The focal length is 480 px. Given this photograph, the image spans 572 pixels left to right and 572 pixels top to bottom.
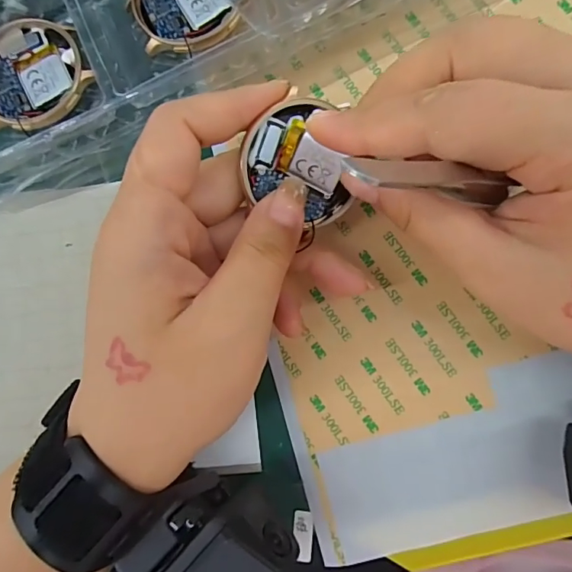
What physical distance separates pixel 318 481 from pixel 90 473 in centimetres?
9.4

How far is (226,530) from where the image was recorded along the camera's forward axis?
0.503ft

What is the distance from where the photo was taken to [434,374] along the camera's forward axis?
7.91 inches

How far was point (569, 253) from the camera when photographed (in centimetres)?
12.2

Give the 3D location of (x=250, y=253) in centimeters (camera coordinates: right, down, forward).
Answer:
(-1.1, -1.0, 14.7)

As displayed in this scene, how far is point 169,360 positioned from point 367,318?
0.10m

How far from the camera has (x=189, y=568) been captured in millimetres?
156

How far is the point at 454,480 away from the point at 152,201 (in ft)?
0.52

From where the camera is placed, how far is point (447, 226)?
141mm

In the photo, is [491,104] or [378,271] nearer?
[491,104]

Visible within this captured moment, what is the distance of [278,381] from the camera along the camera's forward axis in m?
0.20

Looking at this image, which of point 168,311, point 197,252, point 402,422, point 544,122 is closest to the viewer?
point 544,122

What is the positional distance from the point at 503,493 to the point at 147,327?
0.509ft

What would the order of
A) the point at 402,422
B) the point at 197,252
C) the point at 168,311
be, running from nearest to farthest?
the point at 168,311
the point at 197,252
the point at 402,422

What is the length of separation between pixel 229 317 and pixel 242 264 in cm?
1.8

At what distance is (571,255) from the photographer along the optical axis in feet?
0.40

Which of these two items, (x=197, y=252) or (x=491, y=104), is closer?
(x=491, y=104)

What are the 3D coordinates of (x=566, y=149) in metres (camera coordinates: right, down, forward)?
(0.064, -0.031, 0.110)

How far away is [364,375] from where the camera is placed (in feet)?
0.67

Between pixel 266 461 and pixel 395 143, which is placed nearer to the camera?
pixel 395 143

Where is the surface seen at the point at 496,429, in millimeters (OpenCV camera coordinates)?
(84, 57, 200)

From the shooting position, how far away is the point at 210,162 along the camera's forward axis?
0.529 feet
